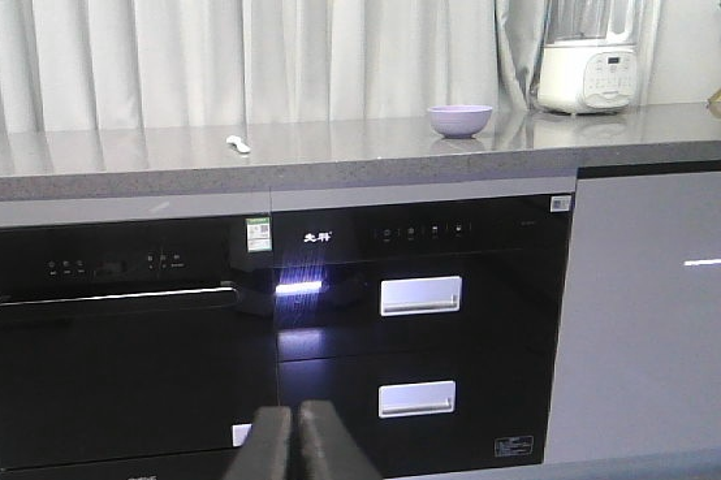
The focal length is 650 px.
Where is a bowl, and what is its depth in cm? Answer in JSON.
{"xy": [458, 120], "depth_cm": 131.8}
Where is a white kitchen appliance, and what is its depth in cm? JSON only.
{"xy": [588, 55], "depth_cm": 156.9}
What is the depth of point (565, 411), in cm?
143.2
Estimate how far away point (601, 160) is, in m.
1.22
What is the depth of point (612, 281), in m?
1.32
